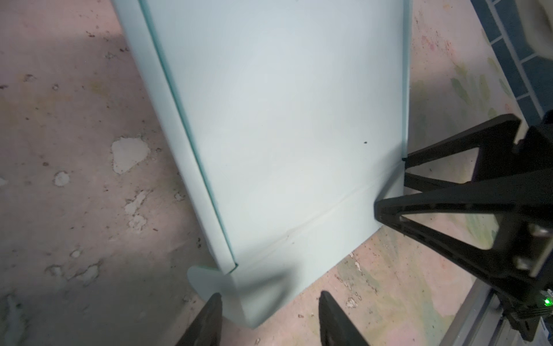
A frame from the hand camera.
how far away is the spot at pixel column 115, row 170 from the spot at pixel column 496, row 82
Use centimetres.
Taking depth into account, the spot at pixel column 496, row 82 and the spot at pixel column 115, row 170 are 58.1 centimetres apart.
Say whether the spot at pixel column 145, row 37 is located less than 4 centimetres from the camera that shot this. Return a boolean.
false
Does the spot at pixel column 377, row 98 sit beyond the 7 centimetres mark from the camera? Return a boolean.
true
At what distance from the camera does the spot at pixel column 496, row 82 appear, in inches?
Along the camera's viewing axis, the spot at pixel column 496, row 82 is 13.9 inches out.
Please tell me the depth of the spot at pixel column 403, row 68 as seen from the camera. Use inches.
Looking through the camera, the spot at pixel column 403, row 68 is about 5.2 inches away.
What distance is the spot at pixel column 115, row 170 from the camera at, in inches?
The spot at pixel column 115, row 170 appears at a camera distance of 4.3 inches.
